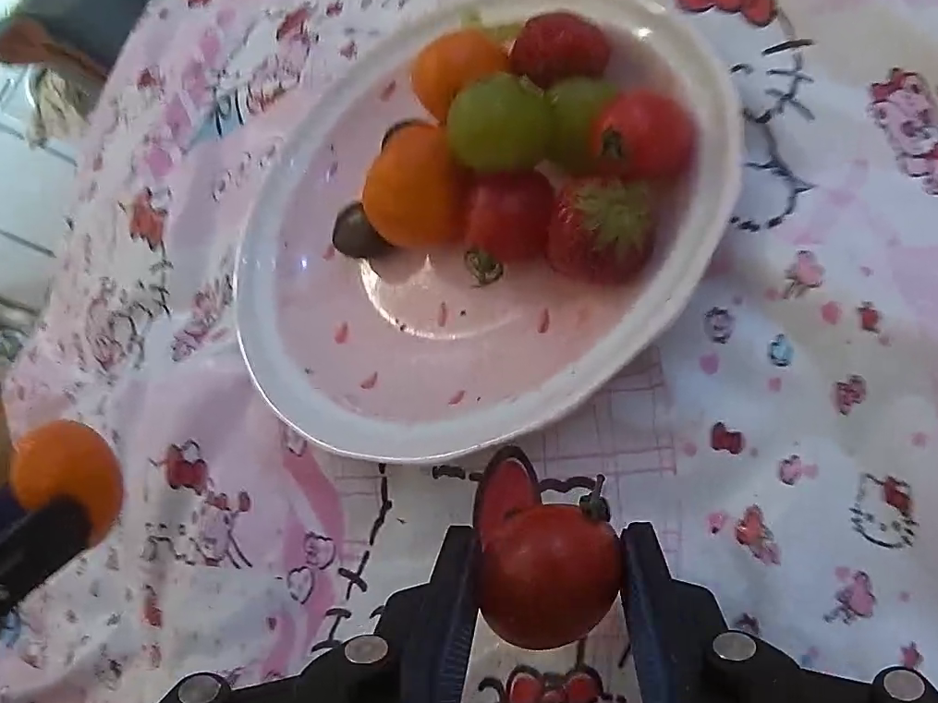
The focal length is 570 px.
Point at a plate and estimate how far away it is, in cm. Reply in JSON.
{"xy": [390, 360], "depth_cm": 19.6}
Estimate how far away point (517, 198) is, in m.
0.17
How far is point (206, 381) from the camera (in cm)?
21.4
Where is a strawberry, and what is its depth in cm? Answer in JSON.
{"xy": [601, 235], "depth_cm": 14.6}
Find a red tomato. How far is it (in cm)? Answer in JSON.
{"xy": [642, 135], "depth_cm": 14.3}
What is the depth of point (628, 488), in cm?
15.1
